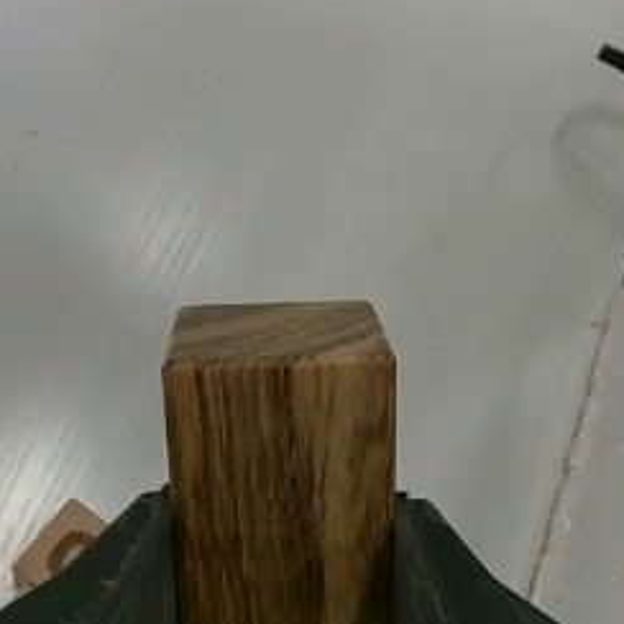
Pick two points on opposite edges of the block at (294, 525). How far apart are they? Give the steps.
Physical size ~ 2.9 cm
Edges: (175, 529), (390, 523)
Apparent size = sqrt((390 - 175)**2 + (529 - 523)**2) = 215 px
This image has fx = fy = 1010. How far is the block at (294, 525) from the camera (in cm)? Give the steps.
Distance = focal length * physical size / apparent size = 1010 * 2.9 / 215 = 13.6 cm
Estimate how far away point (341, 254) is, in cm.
41.4
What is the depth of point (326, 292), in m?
0.407
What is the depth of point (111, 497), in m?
0.358
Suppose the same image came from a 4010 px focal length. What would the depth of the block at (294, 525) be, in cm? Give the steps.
Distance = focal length * physical size / apparent size = 4010 * 2.9 / 215 = 54.1 cm
